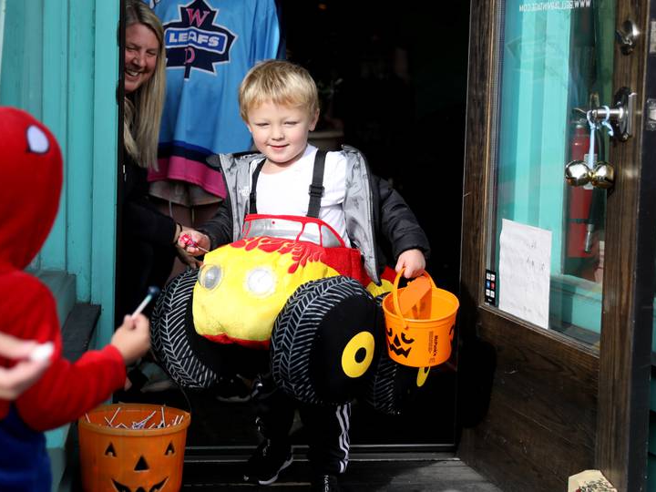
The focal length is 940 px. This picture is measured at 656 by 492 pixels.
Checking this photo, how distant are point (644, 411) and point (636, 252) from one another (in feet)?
1.41

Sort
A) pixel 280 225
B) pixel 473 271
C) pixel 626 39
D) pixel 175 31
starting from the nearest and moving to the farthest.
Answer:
pixel 626 39 → pixel 280 225 → pixel 473 271 → pixel 175 31

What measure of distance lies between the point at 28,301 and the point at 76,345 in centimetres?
125

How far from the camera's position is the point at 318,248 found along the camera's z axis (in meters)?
2.87

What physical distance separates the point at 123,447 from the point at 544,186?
1.63m

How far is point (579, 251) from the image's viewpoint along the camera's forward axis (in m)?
3.04

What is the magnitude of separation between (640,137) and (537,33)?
957mm

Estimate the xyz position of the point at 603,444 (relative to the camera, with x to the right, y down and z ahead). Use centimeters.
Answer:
(77, 55, 264)

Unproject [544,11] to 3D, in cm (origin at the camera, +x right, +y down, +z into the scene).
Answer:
(73, -80, 320)

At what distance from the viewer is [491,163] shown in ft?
11.1

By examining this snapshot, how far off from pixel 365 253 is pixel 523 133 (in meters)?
0.75

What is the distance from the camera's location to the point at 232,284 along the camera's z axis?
8.84 ft

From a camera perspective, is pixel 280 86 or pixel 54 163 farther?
pixel 280 86

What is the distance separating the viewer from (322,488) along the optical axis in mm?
3156

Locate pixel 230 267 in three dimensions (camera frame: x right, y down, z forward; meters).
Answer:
(-0.28, 0.06, 2.73)

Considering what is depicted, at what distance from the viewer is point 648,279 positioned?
246cm

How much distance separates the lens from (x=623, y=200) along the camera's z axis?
97.9 inches

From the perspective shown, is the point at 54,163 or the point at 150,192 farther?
the point at 150,192

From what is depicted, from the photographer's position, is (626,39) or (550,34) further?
(550,34)

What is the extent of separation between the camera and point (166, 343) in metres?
2.87

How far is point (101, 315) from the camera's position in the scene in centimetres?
327

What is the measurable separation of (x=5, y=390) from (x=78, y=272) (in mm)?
1956

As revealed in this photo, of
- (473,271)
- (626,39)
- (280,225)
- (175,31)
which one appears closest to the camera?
(626,39)
